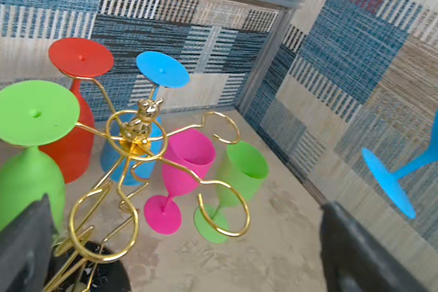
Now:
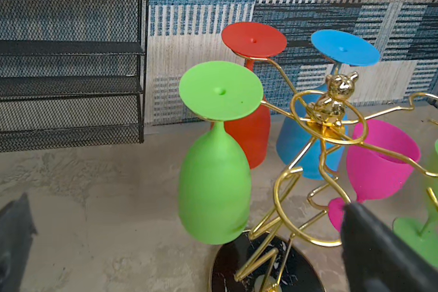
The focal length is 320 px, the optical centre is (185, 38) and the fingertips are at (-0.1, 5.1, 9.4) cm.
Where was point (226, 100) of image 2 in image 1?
[39, 124]
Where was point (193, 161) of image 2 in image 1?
[0, 186]
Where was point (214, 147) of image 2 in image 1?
[26, 168]
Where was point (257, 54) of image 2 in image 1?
[84, 73]
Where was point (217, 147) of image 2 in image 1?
[29, 168]
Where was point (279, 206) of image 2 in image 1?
[81, 224]
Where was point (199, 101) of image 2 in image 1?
[8, 125]
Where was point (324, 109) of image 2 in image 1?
[135, 129]
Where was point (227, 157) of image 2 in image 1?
[39, 177]
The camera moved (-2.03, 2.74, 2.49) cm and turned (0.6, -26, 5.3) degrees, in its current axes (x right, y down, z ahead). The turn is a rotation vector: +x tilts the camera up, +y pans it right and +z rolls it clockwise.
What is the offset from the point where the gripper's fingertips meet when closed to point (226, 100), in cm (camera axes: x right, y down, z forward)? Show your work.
Match in image 1: (39, 124)
Lens distortion: small, but non-square pixels can throw off triangulation
Depth: about 27.7 cm
Right of the camera: about 3.5 cm
Down from the camera: about 5.1 cm
From the fingertips = (right, down, depth) - fingertips = (3.5, 5.1, 27.7) - (-0.1, 5.1, 9.4) = (3.6, 0.0, 18.3) cm
Would closing now pinch that exact spot? no
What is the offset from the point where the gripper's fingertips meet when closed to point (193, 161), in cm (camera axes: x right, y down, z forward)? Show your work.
Match in image 1: (0, 186)
Lens distortion: small
Without the rotation = (0, 186) rotated by (-0.6, 26, -5.3) degrees = (174, 180)
Parallax in x = 174 - 193 = -19 px
Pixels from centre = 174 - 185 = -11 px
Depth = (focal length * move right - pixels from centre * move ahead) / parallax = (320 * (-2.03) - (-11) * 2.49) / (-19) = (-649.6 - (-27.39)) / (-19) = -622.21 / (-19) = 32.7 cm
Right of the camera: about 0.8 cm
Down from the camera: about 11.9 cm
From the fingertips = (right, down, depth) - fingertips = (0.8, 11.9, 32.7) - (-0.1, 5.1, 9.4) = (0.9, 6.8, 23.3) cm
Would closing now pinch that exact spot? no
